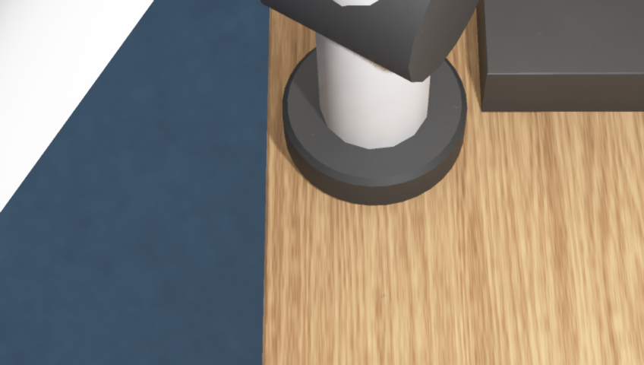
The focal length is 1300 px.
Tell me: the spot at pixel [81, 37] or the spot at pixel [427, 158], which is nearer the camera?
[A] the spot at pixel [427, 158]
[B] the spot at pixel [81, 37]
[B] the spot at pixel [81, 37]
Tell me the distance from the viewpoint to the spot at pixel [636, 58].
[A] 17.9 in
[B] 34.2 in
[B] 34.2 in
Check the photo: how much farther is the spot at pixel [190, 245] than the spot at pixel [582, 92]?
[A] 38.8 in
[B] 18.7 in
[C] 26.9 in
[A] 38.8 in
